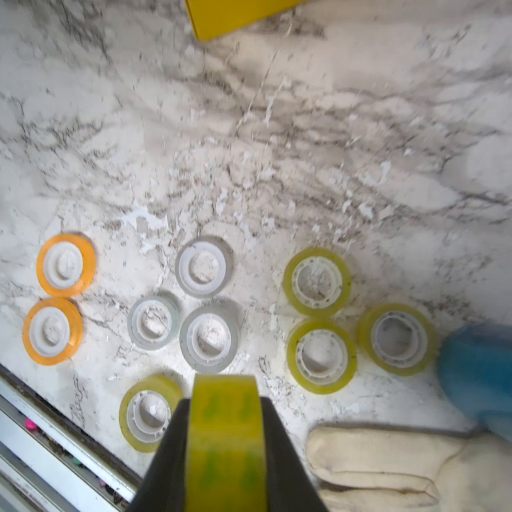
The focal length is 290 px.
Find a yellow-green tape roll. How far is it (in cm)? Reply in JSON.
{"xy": [395, 333], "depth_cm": 21.3}
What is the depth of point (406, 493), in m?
0.19
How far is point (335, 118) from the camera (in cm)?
23.8
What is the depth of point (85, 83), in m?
0.28
